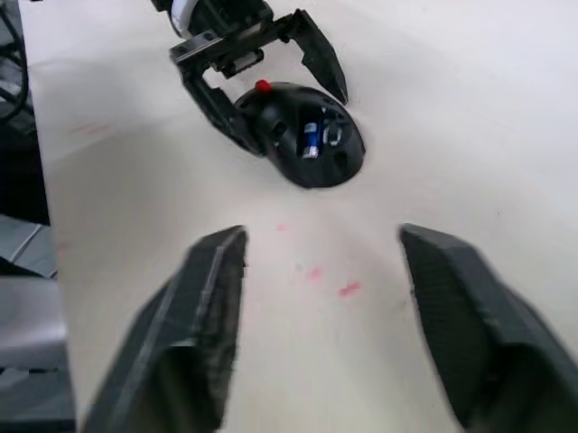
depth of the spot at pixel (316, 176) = 8.3 inches
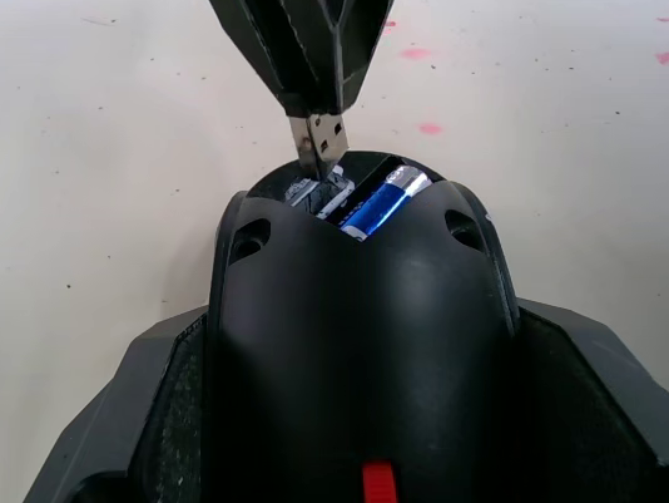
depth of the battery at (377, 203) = 3.8 inches
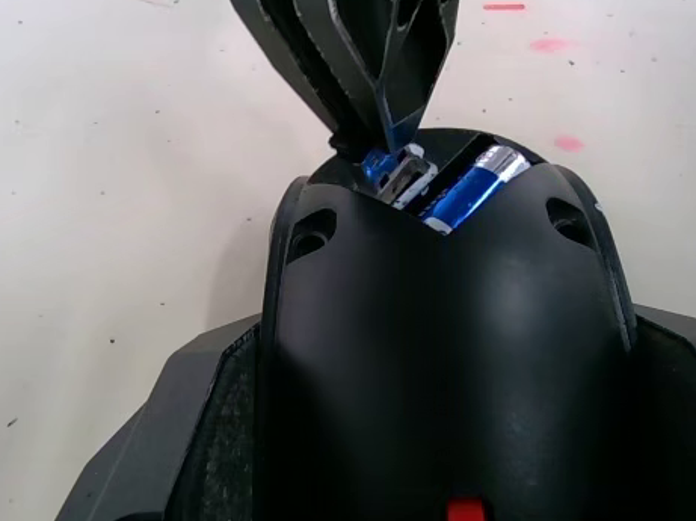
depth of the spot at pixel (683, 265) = 4.4 inches
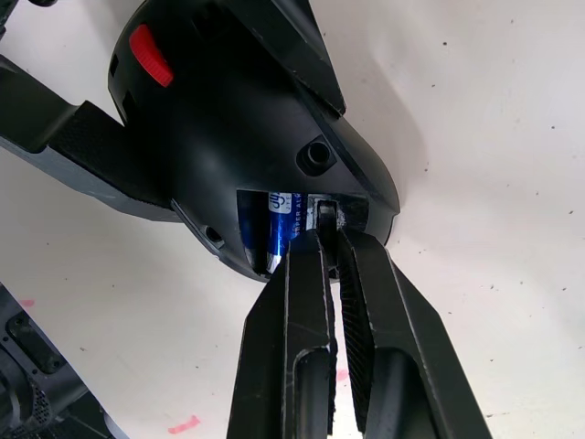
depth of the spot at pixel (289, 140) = 3.5 inches
